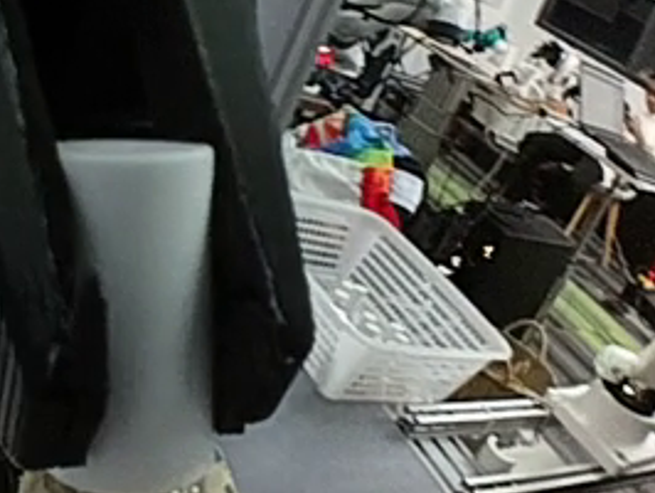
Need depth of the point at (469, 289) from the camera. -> ~292 cm
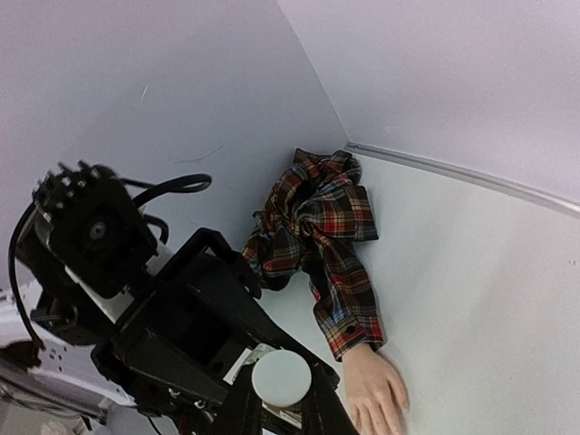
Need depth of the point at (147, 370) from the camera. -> ~12 cm
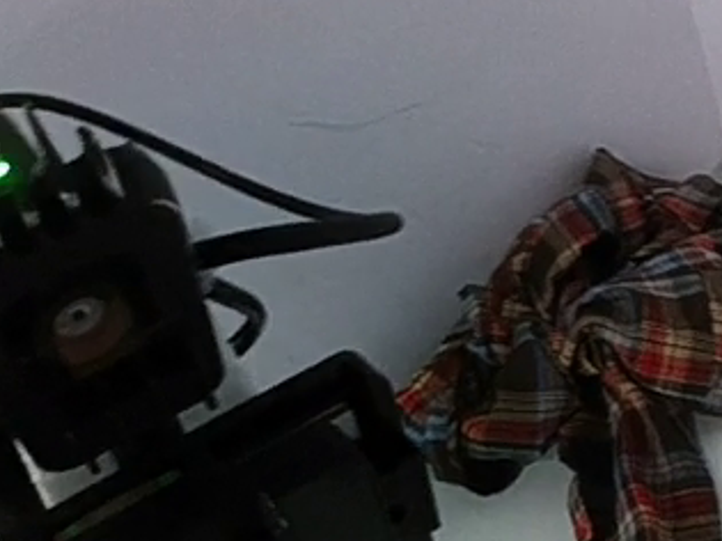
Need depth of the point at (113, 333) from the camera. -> ~10 cm
